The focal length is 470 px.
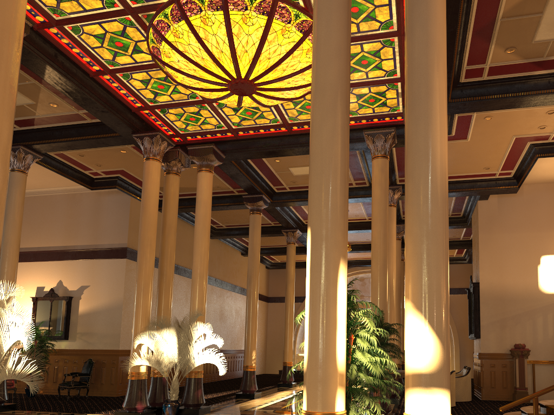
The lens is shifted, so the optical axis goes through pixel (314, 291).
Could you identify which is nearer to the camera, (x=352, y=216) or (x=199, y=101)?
(x=199, y=101)

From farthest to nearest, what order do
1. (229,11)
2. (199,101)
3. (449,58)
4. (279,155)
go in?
(279,155)
(199,101)
(449,58)
(229,11)

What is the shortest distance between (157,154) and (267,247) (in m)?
12.5

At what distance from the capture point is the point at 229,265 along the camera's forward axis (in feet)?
70.3

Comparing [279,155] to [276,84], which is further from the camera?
[279,155]

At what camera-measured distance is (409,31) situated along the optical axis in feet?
13.1

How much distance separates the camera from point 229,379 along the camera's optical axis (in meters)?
21.3

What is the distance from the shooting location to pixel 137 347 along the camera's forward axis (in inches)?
371

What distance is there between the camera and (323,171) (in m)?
3.95

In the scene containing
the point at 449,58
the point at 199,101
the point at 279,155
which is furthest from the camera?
the point at 279,155

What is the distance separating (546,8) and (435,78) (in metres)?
4.16

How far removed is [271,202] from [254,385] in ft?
18.3

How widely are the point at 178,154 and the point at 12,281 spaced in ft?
15.1

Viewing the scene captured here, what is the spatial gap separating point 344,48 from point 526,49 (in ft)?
16.1

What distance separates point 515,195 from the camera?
45.8 feet

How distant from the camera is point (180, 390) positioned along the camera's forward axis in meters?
15.6

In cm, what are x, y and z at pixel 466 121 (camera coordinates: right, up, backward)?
(317, 358, -993)

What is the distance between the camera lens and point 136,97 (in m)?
8.95

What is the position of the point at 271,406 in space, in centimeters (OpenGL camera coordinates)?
(-100, -282, -1148)

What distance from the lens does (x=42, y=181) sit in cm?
1408

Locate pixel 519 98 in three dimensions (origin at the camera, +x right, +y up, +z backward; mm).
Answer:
(3611, 3450, -8393)

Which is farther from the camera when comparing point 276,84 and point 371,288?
point 371,288

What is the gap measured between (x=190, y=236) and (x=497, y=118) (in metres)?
11.8
